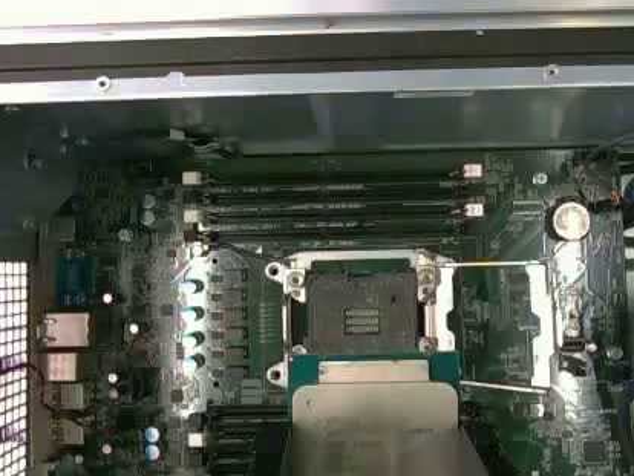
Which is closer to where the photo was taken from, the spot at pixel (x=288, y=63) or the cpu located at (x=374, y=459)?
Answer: cpu located at (x=374, y=459)
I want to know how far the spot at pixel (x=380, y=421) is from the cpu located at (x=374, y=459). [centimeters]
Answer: 1.0
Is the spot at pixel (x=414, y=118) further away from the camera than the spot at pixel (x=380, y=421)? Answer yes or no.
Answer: Yes
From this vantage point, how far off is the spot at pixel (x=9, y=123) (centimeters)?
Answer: 23.3
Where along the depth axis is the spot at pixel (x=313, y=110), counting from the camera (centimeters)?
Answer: 25.0
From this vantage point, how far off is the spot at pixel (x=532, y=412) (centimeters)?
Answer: 32.2
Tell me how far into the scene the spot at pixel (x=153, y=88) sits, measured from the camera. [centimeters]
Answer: 18.8
